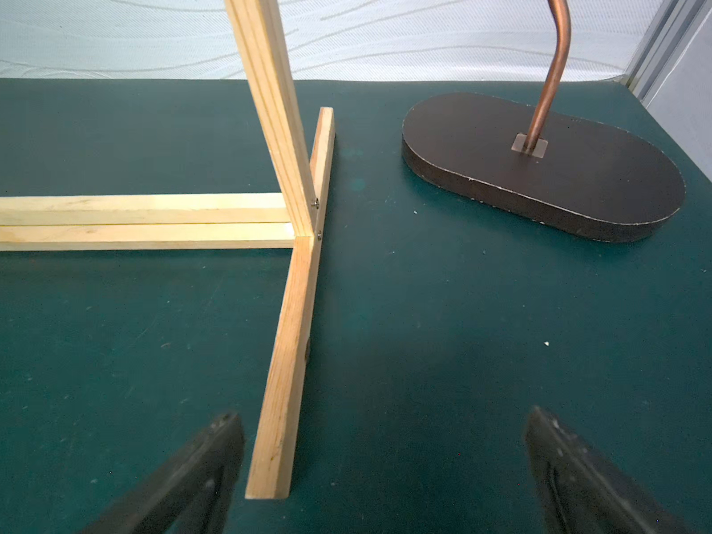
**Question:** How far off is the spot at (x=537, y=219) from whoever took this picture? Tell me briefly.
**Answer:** Close to 21.8 cm.

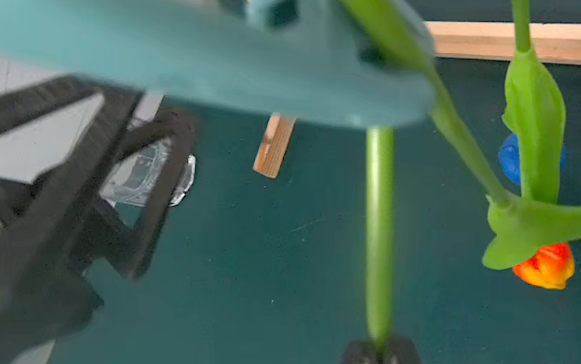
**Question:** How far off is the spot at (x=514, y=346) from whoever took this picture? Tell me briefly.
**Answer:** Close to 31.8 cm.

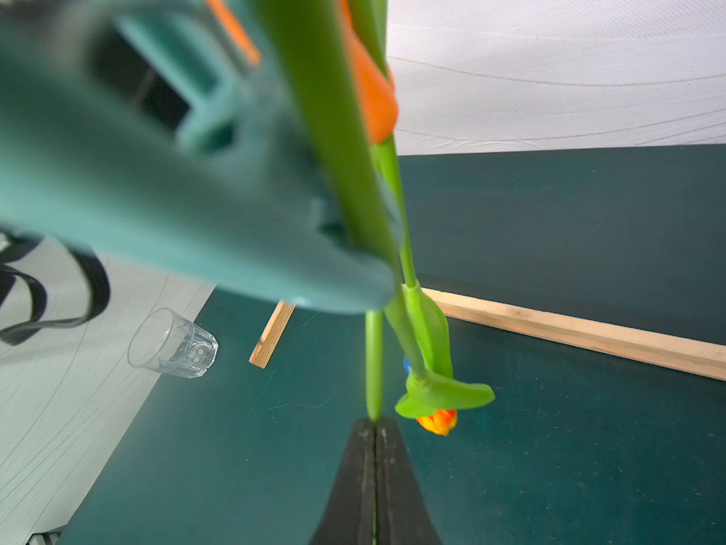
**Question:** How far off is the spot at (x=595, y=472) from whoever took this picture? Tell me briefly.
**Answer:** Close to 24.8 cm.

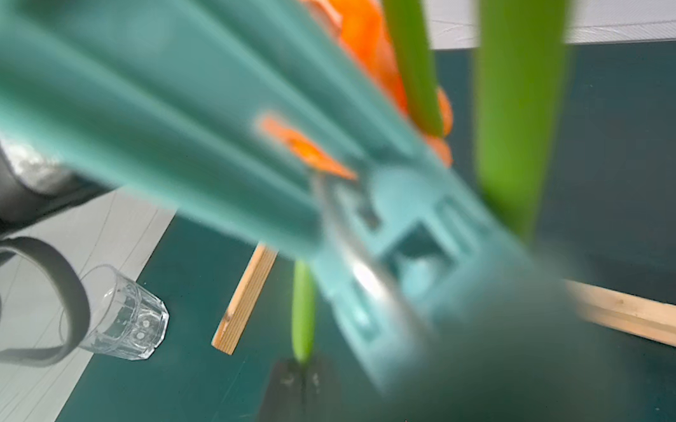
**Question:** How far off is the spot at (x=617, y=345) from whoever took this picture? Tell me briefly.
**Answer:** Close to 33.1 cm.

